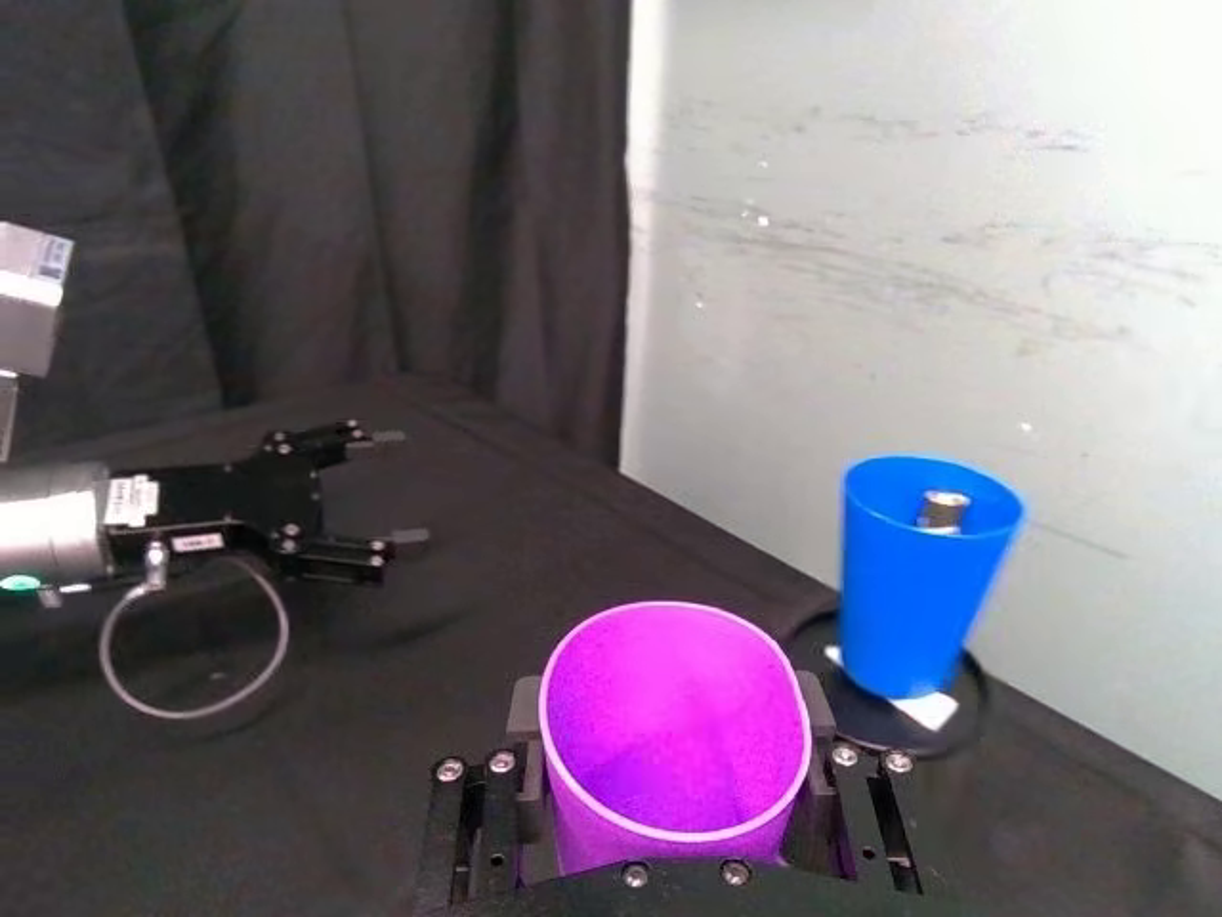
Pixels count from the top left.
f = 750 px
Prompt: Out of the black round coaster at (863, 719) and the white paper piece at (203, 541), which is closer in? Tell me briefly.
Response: Should be the black round coaster.

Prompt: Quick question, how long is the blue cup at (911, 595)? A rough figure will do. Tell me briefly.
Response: 9 cm, roughly.

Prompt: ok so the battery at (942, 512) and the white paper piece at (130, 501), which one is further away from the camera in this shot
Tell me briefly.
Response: The white paper piece, it's more distant.

